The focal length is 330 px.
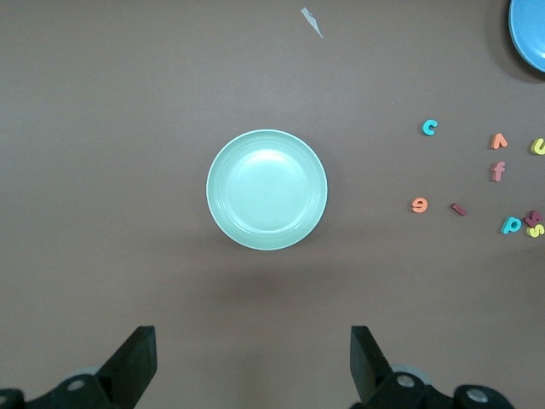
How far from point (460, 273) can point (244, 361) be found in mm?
421

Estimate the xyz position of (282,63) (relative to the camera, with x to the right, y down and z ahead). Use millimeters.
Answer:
(12, -235, 534)

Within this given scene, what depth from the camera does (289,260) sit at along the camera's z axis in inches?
22.81

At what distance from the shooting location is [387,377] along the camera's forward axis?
0.364 ft

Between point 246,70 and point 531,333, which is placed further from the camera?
point 531,333

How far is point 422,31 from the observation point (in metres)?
0.528

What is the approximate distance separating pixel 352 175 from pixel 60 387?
50.9 centimetres

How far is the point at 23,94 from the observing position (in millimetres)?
538

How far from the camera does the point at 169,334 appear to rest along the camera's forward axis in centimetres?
59.8

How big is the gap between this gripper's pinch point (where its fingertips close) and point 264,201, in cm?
40.2

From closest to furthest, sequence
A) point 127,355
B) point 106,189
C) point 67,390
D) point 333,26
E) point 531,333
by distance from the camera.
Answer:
point 67,390
point 127,355
point 333,26
point 106,189
point 531,333

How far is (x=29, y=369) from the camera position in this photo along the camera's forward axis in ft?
1.986

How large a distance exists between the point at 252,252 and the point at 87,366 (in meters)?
0.378

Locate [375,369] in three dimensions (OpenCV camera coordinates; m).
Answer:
(0.035, 0.056, 0.114)

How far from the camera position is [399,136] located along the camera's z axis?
1.806 feet

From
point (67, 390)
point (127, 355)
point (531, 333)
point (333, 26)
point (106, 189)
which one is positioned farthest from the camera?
point (531, 333)

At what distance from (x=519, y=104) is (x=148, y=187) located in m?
0.638

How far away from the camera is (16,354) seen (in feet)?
1.973

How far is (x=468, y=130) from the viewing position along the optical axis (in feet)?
1.804

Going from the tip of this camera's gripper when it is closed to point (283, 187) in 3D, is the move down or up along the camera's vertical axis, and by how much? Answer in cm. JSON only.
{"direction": "up", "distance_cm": 9.6}

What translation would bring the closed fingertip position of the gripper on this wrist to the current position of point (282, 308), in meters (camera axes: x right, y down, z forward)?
(0.023, 0.118, 0.427)

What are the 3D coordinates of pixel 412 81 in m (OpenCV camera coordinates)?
(0.226, -0.208, 0.538)

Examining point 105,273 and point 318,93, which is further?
point 105,273

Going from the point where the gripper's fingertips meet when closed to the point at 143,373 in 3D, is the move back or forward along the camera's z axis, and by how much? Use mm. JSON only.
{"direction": "back", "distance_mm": 28}

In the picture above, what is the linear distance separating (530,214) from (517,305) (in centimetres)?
16.8

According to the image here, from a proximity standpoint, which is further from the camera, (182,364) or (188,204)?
(182,364)

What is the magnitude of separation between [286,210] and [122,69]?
0.355 meters
